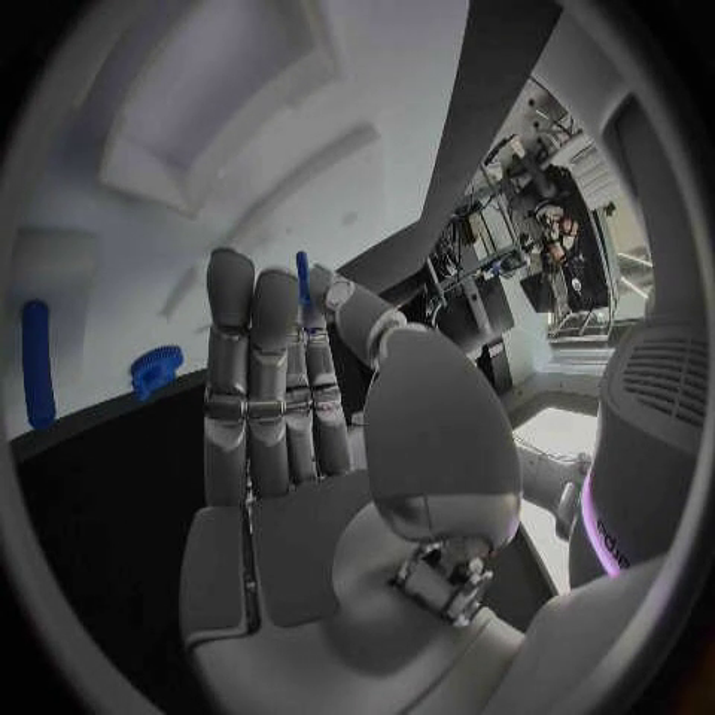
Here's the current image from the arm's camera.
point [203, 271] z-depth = 10.8 cm
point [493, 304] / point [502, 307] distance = 7.0 cm
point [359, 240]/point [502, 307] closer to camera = point [359, 240]
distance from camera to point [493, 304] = 111.7 cm
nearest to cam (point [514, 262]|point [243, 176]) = point [243, 176]
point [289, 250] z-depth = 15.3 cm
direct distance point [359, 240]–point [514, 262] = 147.6 cm
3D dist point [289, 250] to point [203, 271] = 7.0 cm
